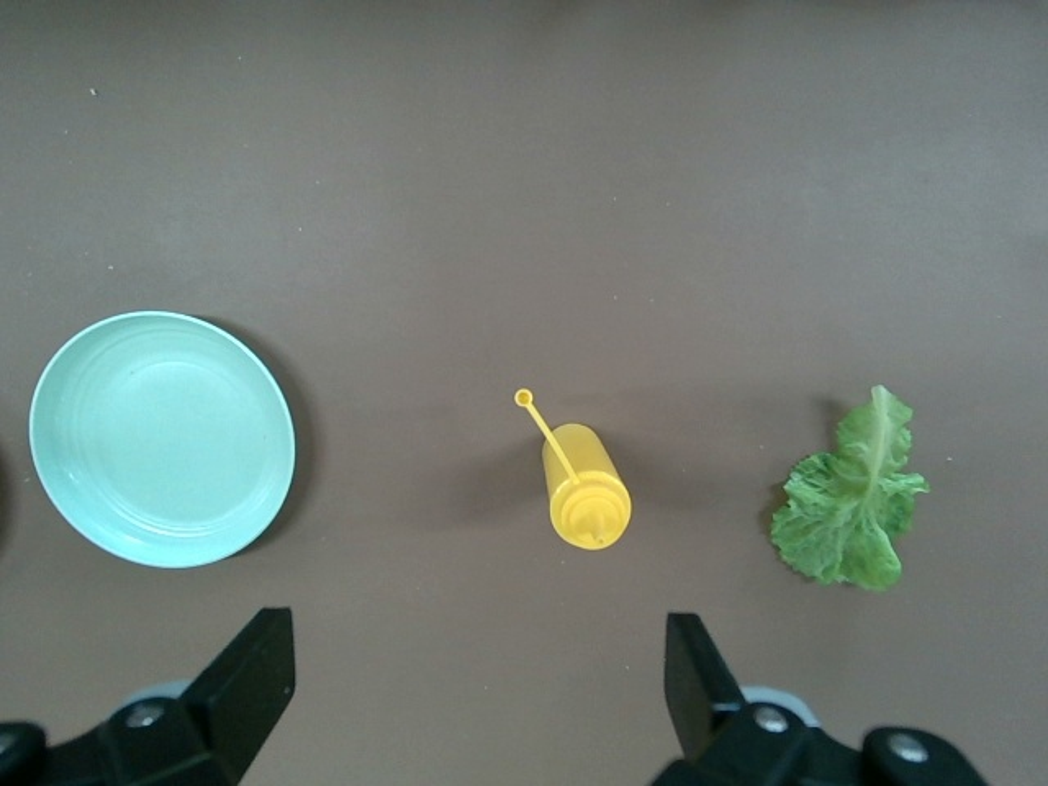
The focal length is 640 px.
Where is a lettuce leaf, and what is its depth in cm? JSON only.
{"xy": [849, 506], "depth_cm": 49.4}
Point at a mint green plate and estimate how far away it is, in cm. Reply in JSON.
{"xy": [161, 434], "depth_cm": 49.5}
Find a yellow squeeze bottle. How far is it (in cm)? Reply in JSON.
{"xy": [591, 506], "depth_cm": 35.6}
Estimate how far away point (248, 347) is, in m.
0.49
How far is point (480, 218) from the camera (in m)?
0.48
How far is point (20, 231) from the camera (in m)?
0.47
